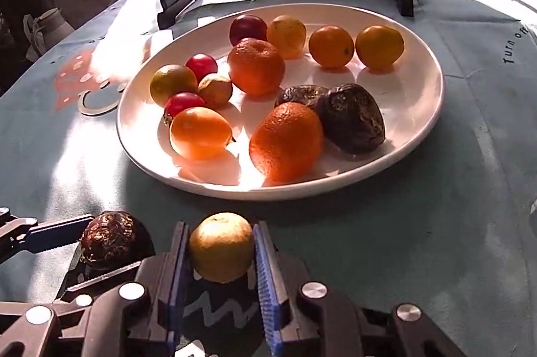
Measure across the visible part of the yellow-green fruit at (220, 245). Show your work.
Actual size ≈ 2.7 cm
Edge pixels: (216, 213), (226, 283)
Size in the image = √((226 - 216)² + (283 - 213)²) = 71 px
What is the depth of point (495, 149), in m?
0.152
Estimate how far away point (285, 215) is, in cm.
17.7
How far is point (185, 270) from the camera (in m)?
0.102
